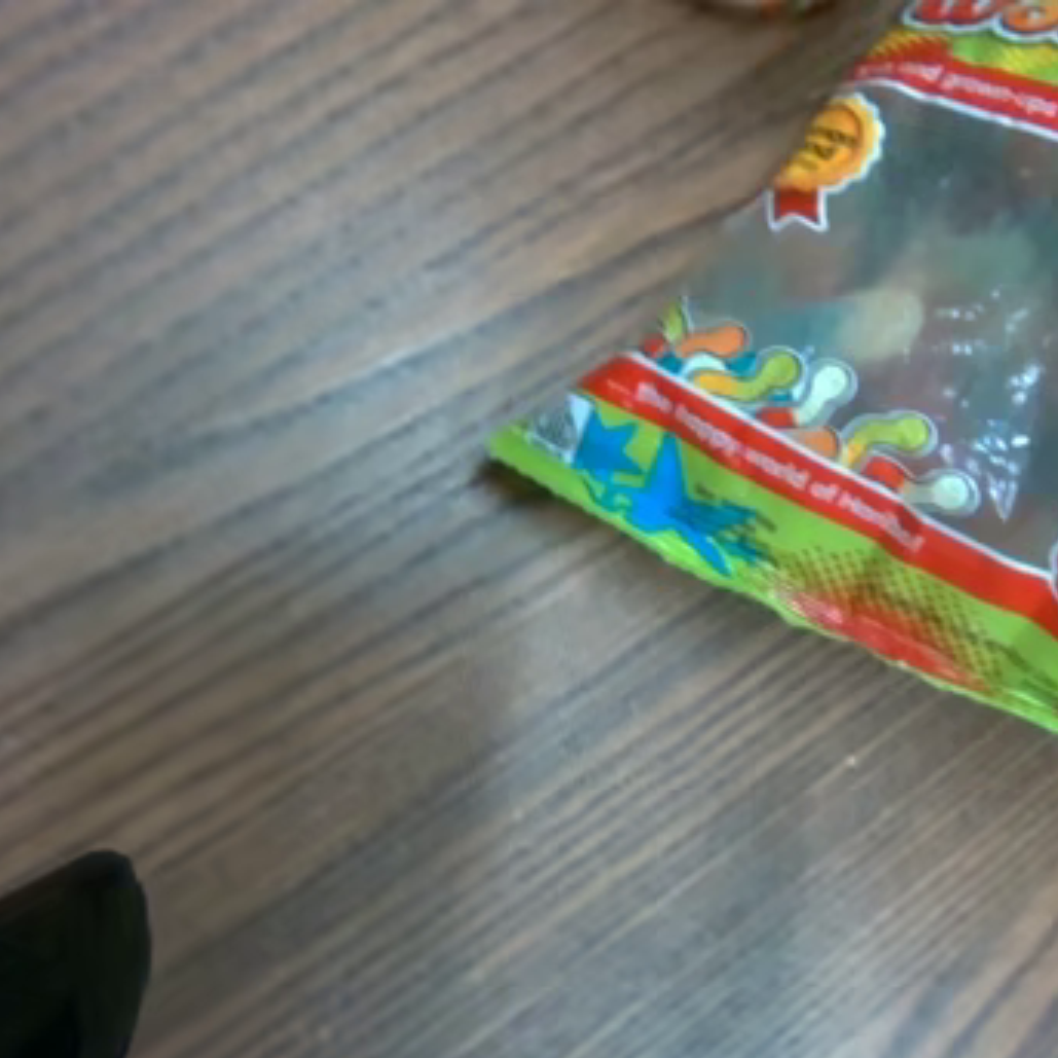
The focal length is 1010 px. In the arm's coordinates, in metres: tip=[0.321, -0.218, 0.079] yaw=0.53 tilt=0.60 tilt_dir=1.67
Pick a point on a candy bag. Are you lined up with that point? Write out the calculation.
Candy bag: pixel (948, 421)
Going straight down, the gripper lands at: (516, 783)
Error right in the image ≈ 0.057 m
Error up in the image ≈ 0.060 m
Image right, in the arm's axes = (cos(yaw), sin(yaw)) = (cos(0.53), sin(0.53)) = (0.863, 0.506)
Image up, in the arm's axes = (-sin(yaw), cos(yaw)) = (-0.506, 0.863)
Move = error right × image right + error up × image up = 0.057 × (0.863, 0.506) + 0.060 × (-0.506, 0.863) = (0.019, 0.081) m
New position = tip + move = (0.321, -0.218) + (0.019, 0.081) = (0.340, -0.137) m
Distance to move = √(0.019² + 0.081²) = 0.083 m
Lined up (within 0.02 m)? 0.083 ≥ 0.02, so no
